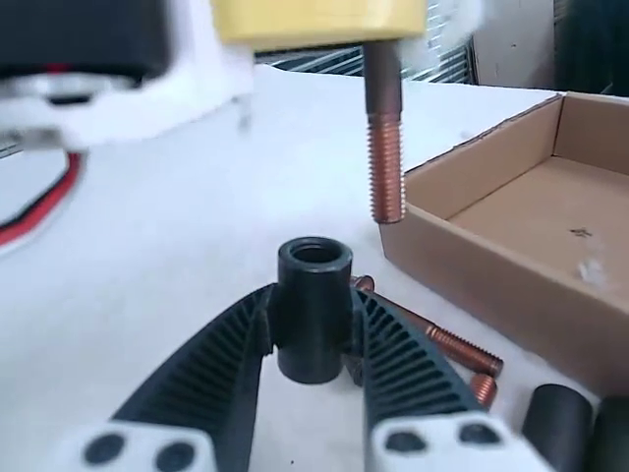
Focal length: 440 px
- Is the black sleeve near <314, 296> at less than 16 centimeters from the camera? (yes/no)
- yes
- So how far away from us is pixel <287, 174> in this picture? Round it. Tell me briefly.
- I'd estimate 34 centimeters.
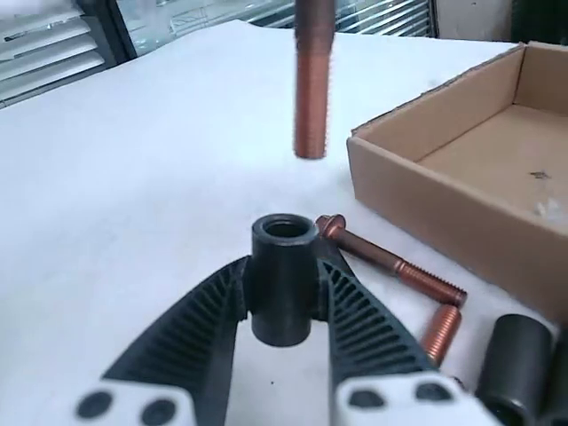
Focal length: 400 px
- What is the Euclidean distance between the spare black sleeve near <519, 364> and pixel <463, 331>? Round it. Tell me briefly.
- Around 3 centimeters.
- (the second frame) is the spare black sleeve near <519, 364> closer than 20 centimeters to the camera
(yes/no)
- yes
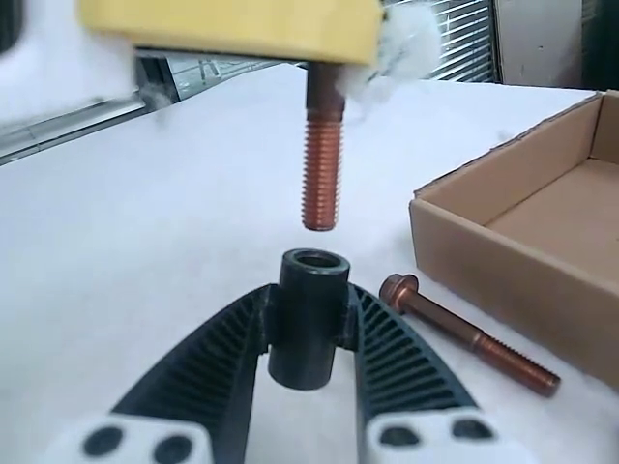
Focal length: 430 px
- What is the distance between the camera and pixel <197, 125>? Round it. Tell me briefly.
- It's about 47 centimeters away.
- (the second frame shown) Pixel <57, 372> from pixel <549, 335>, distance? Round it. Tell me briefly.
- Around 19 centimeters.
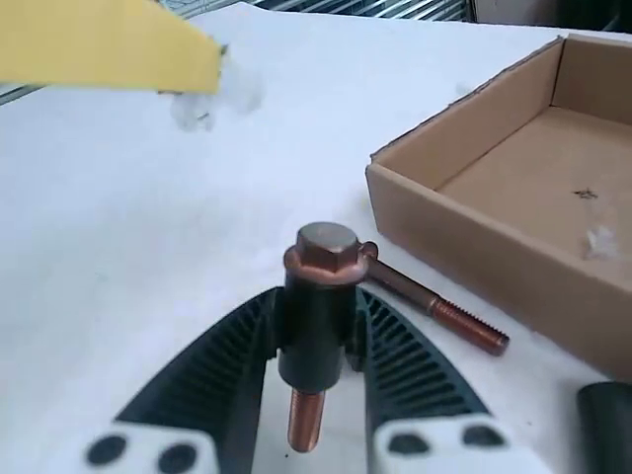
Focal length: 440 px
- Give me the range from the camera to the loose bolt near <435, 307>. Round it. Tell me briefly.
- The loose bolt near <435, 307> sits about 17 centimeters away.
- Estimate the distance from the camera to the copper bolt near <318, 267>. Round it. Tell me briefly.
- 11 centimeters, roughly.
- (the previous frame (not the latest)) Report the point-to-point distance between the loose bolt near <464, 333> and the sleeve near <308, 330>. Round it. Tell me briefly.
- The distance is about 8 centimeters.
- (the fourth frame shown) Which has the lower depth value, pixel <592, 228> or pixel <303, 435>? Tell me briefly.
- Pixel <303, 435> is closest.
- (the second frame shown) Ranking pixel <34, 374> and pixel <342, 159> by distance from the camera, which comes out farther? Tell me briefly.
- Looks like pixel <342, 159>.
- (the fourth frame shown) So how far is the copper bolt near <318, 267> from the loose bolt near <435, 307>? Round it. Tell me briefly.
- Straight line: 7 centimeters.
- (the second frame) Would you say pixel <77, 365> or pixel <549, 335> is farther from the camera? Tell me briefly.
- My answer is pixel <77, 365>.
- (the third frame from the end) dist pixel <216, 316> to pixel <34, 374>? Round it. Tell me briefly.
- roughly 12 centimeters
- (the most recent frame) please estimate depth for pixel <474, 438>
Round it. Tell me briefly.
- Around 8 centimeters.
